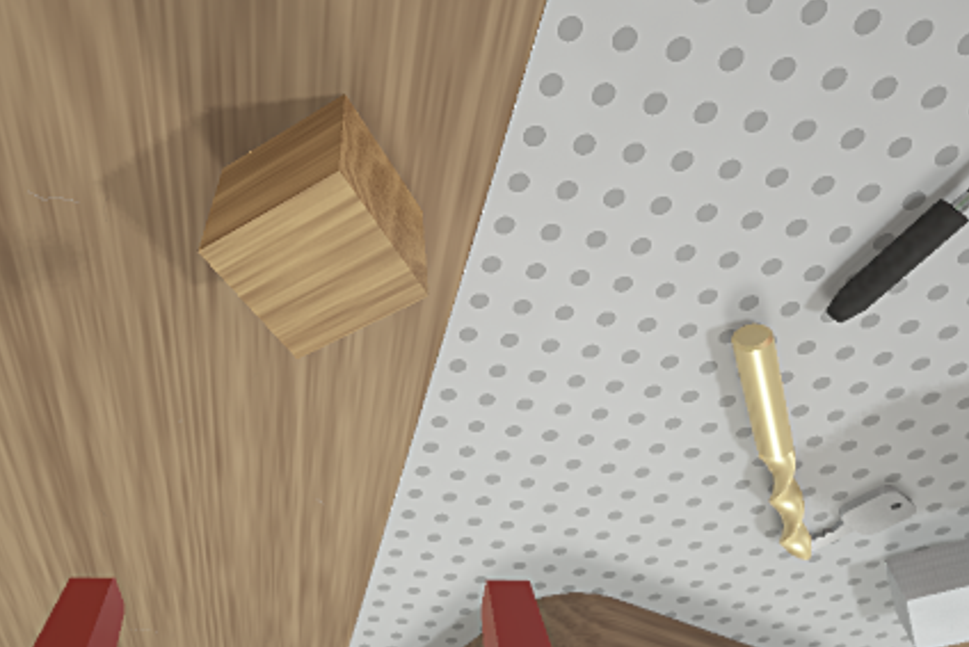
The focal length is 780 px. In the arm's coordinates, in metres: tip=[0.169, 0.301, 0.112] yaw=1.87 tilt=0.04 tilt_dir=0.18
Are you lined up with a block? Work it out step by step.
Block: at (318, 232)
Where the gripper would land: (326, 294)
Gap right in the picture ≈ -0.002 m
Gap up in the picture ≈ 0.017 m
Picture right, in the arm's axes = (cos(yaw), sin(yaw)) = (cos(1.87), sin(1.87)) = (-0.295, 0.956)
Picture up, in the arm's axes = (-sin(yaw), cos(yaw)) = (-0.956, -0.295)
Move = gap right * picture right + gap up * picture up = -0.002 * (-0.295, 0.956) + 0.017 * (-0.956, -0.295) = (-0.016, -0.007) m
Goal = tip + move = (0.169, 0.301) + (-0.016, -0.007) = (0.153, 0.294) m
Distance to move = sqrt((-0.016)^2 + (-0.007)^2) = 0.017 m
Lined up (within 0.02 m)? 0.017 < 0.02, so yes
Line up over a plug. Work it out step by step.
Plug: at (908, 250)
Where the gripper would land: (326, 294)
Gap right in the picture ≈ 0.156 m
Gap up in the picture ≈ -0.005 m (measured in the arm's xy plane; from this camera angle, the point appears above the landing spot)
Picture right, in the arm's axes = (cos(yaw), sin(yaw)) = (cos(1.87), sin(1.87)) = (-0.295, 0.956)
Picture up, in the arm's axes = (-sin(yaw), cos(yaw)) = (-0.956, -0.295)
Move = gap right * picture right + gap up * picture up = 0.156 * (-0.295, 0.956) + (-0.005) * (-0.956, -0.295) = (-0.041, 0.151) m
Goal = tip + move = (0.169, 0.301) + (-0.041, 0.151) = (0.128, 0.452) m
Distance to move = sqrt((-0.041)^2 + 0.151^2) = 0.156 m
Lined up to begin with (within 0.02 m)? 0.156 >= 0.02, so no
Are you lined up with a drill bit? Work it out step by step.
Drill bit: at (771, 428)
Where the gripper would land: (326, 294)
Gap right in the picture ≈ 0.142 m
Gap up in the picture ≈ -0.072 m
Picture right, in the arm's axes = (cos(yaw), sin(yaw)) = (cos(1.87), sin(1.87)) = (-0.295, 0.956)
Picture up, in the arm's axes = (-sin(yaw), cos(yaw)) = (-0.956, -0.295)
Move = gap right * picture right + gap up * picture up = 0.142 * (-0.295, 0.956) + (-0.072) * (-0.956, -0.295) = (0.027, 0.157) m
Goal = tip + move = (0.169, 0.301) + (0.027, 0.157) = (0.196, 0.458) m
Distance to move = sqrt(0.027^2 + 0.157^2) = 0.159 m
Lined up (within 0.02 m)? 0.159 >= 0.02, so no
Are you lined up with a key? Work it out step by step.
Key: at (867, 515)
Where the gripper would land: (326, 294)
Gap right in the picture ≈ 0.202 m
Gap up in the picture ≈ -0.128 m
Picture right, in the arm's axes = (cos(yaw), sin(yaw)) = (cos(1.87), sin(1.87)) = (-0.295, 0.956)
Picture up, in the arm's axes = (-sin(yaw), cos(yaw)) = (-0.956, -0.295)
Move = gap right * picture right + gap up * picture up = 0.202 * (-0.295, 0.956) + (-0.128) * (-0.956, -0.295) = (0.063, 0.231) m
Goal = tip + move = (0.169, 0.301) + (0.063, 0.231) = (0.232, 0.532) m
Distance to move = sqrt(0.063^2 + 0.231^2) = 0.239 m
Lined up (within 0.02 m)? 0.239 >= 0.02, so no
